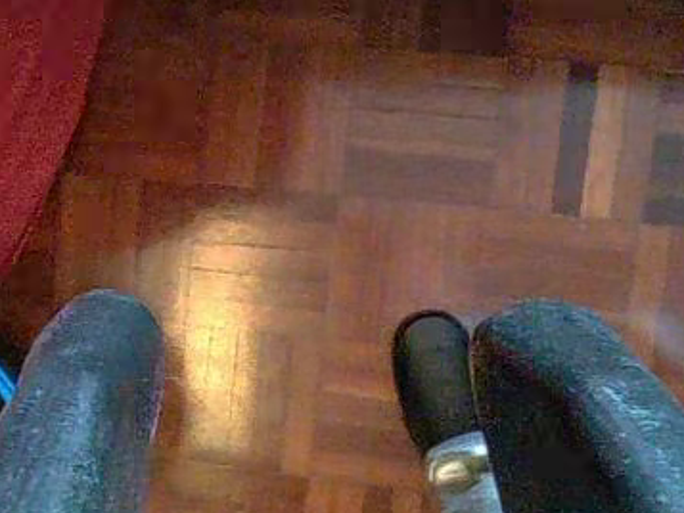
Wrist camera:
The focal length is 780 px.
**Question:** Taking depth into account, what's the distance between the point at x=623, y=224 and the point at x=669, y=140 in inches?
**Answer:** About 3.0 in

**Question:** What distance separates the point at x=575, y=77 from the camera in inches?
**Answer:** About 26.3 in

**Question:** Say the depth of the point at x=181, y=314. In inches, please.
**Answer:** About 26.6 in

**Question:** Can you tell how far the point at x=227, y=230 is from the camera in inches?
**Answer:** About 26.5 in

